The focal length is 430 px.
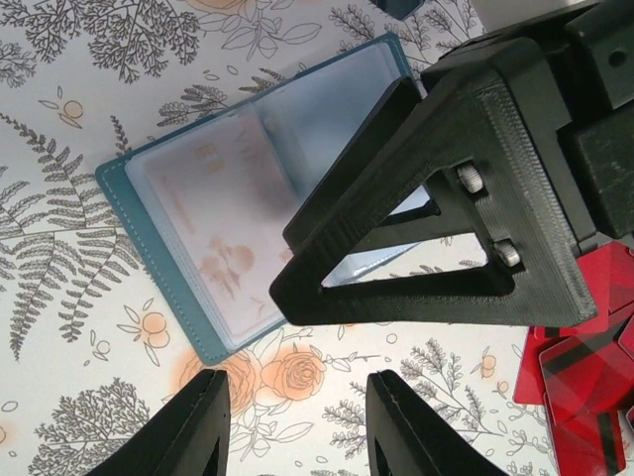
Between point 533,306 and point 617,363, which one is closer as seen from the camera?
point 533,306

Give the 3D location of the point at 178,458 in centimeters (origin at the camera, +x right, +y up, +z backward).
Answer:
(-2.0, -3.2, -6.2)

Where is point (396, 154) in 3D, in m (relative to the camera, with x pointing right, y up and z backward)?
(0.018, 0.020, -0.102)

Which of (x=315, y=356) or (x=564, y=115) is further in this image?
(x=315, y=356)

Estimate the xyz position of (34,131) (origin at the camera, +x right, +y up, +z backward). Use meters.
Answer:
(-0.119, 0.045, -0.171)

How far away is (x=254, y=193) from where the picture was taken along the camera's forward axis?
0.193 m

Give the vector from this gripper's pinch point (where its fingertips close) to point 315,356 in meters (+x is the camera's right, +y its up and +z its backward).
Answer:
(0.003, -0.027, -0.129)

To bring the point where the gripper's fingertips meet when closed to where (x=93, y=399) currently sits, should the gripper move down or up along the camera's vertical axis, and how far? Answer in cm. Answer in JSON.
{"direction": "down", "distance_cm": 3.9}

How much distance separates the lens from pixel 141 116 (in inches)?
7.28

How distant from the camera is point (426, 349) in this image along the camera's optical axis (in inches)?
9.68

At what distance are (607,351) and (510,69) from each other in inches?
10.58

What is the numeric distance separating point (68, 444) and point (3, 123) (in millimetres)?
143

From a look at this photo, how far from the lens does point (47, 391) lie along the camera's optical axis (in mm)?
182

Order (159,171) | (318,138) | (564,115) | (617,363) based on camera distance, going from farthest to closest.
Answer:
(617,363) → (318,138) → (159,171) → (564,115)

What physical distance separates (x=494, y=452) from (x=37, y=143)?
301 mm

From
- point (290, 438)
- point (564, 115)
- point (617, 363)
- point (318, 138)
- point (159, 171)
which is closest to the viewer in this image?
point (564, 115)

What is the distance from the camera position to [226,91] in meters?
0.196

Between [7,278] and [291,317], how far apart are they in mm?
131

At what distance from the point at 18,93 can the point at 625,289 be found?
0.354 m

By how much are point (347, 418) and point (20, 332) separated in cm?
16.5

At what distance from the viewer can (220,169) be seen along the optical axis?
0.186 metres

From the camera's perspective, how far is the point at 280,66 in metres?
0.204

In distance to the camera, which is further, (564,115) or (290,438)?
(290,438)

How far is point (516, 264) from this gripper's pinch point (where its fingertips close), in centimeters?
6.1

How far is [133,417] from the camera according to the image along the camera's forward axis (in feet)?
0.642

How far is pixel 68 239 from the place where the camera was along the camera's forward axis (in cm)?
18.0

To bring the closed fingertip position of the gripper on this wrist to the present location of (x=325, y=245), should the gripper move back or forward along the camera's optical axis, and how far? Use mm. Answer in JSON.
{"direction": "forward", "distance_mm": 23}
